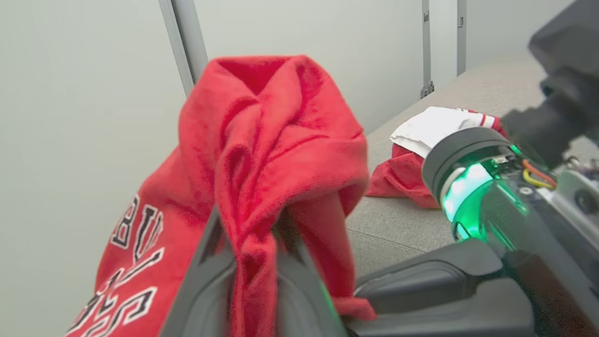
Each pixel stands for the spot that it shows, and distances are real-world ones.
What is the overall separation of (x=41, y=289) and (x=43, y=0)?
1.529 feet

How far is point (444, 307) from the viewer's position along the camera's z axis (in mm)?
120

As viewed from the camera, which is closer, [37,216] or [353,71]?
[37,216]

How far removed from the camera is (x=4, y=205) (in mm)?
516

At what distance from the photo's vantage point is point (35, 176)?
1.789 ft

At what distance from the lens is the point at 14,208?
52.7 cm

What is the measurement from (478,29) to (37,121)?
138.0cm

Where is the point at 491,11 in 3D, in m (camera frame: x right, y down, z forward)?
(0.637, -0.524, 1.309)

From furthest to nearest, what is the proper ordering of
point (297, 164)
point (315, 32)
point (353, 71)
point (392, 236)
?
point (353, 71) → point (315, 32) → point (392, 236) → point (297, 164)

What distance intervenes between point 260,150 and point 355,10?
45.77 inches

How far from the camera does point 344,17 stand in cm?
110.5

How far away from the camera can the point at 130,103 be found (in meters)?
0.65

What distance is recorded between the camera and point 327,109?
112 mm

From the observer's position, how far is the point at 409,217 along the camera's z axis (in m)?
0.49

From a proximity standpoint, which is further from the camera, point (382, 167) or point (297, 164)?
point (382, 167)

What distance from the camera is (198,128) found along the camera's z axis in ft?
0.34

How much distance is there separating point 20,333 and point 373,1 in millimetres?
1248

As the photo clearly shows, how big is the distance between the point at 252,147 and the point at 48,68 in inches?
23.84

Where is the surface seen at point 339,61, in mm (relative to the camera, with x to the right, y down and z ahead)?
(116, -315, 1121)

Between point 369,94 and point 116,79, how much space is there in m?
0.86

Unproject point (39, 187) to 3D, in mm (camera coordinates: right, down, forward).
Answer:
(-417, 30, 552)

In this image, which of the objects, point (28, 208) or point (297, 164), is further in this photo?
point (28, 208)

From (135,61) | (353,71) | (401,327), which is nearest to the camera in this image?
(401,327)
